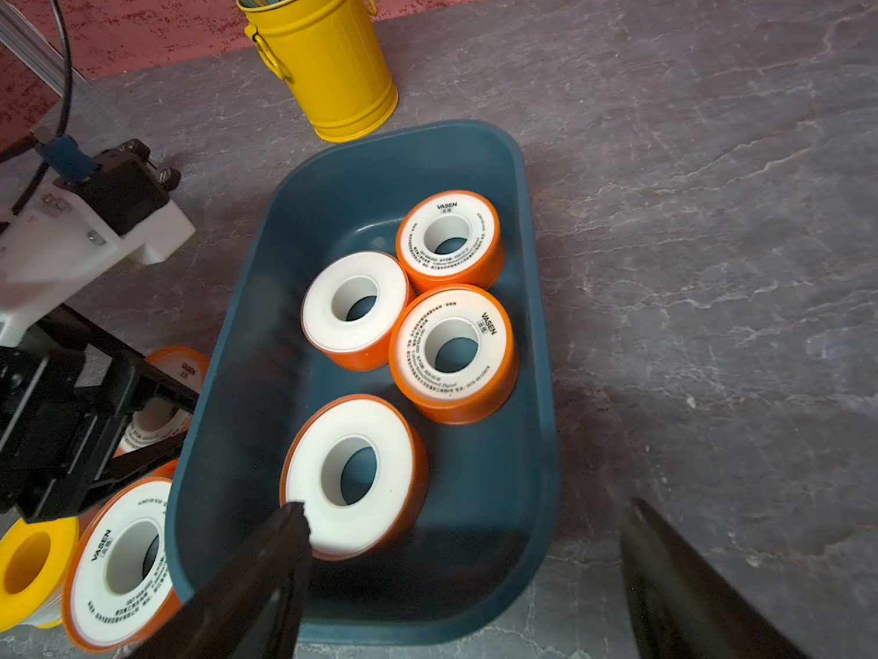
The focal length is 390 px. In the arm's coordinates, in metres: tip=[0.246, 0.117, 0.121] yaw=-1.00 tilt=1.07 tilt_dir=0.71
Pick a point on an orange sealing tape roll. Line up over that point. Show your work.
Orange sealing tape roll: at (460, 397)
Where the gripper would land: (518, 553)
Offset right in the image: about -0.021 m
Offset up in the image: about 0.062 m
Image right, in the arm's axes = (cos(yaw), sin(yaw)) = (cos(-1.00), sin(-1.00)) = (0.540, -0.841)
Image up, in the arm's axes = (-sin(yaw), cos(yaw)) = (0.841, 0.540)
Move = offset right * image right + offset up * image up = -0.021 * (0.540, -0.841) + 0.062 * (0.841, 0.540) = (0.041, 0.051) m
Target = tip + move = (0.246, 0.117) + (0.041, 0.051) = (0.287, 0.168) m
Distance to move = sqrt(0.041^2 + 0.051^2) = 0.065 m
Lined up to begin with (within 0.02 m)? 0.065 >= 0.02, so no
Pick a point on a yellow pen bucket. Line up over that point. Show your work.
Yellow pen bucket: at (311, 34)
Where the gripper would land: (518, 553)
Offset right in the image: about -0.122 m
Offset up in the image: about 0.317 m
Image right, in the arm's axes = (cos(yaw), sin(yaw)) = (cos(-1.00), sin(-1.00)) = (0.540, -0.841)
Image up, in the arm's axes = (-sin(yaw), cos(yaw)) = (0.841, 0.540)
Move = offset right * image right + offset up * image up = -0.122 * (0.540, -0.841) + 0.317 * (0.841, 0.540) = (0.201, 0.274) m
Target = tip + move = (0.246, 0.117) + (0.201, 0.274) = (0.447, 0.391) m
Distance to move = sqrt(0.201^2 + 0.274^2) = 0.340 m
Lined up to begin with (within 0.02 m)? 0.340 >= 0.02, so no
